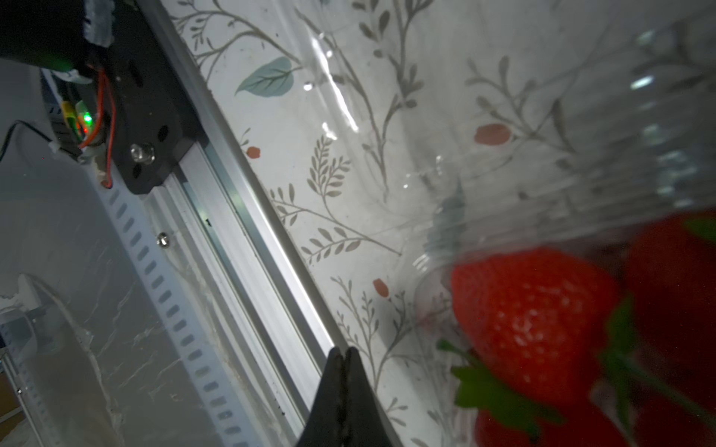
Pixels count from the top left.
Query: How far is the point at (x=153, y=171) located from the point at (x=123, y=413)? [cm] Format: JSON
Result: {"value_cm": 23.1}
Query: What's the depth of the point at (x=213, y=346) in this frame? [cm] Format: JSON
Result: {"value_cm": 16.2}
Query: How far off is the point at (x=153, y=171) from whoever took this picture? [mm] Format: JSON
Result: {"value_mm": 146}
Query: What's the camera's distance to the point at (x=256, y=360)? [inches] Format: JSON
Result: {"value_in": 6.0}
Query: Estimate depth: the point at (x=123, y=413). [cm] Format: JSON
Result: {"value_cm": 23.1}
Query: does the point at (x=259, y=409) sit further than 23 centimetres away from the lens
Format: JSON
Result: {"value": false}
